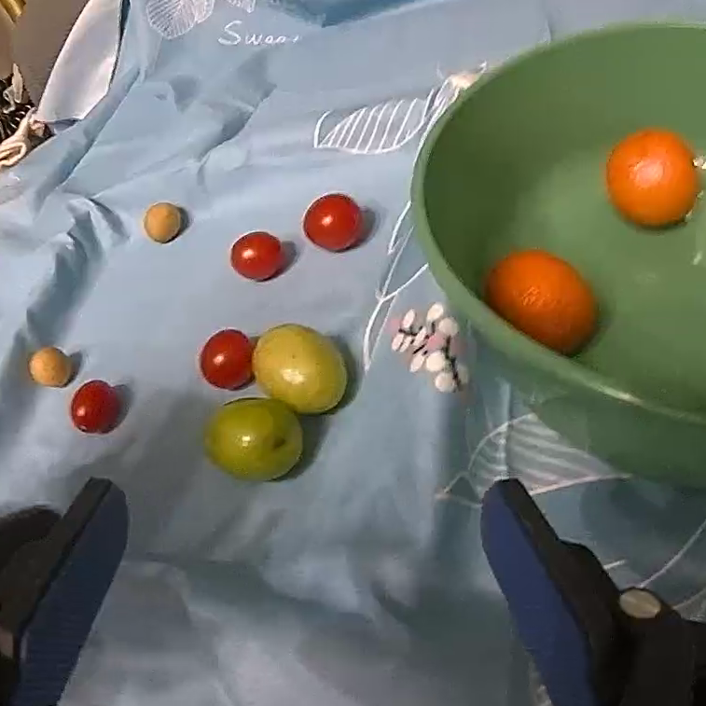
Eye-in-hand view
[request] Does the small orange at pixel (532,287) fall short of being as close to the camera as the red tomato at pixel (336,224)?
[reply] No
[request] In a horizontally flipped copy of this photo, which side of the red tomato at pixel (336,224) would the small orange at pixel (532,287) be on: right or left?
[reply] Left
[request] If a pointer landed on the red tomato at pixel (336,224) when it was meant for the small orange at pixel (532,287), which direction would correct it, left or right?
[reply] Right
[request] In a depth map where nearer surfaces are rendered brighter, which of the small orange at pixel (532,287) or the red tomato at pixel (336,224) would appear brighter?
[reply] The small orange
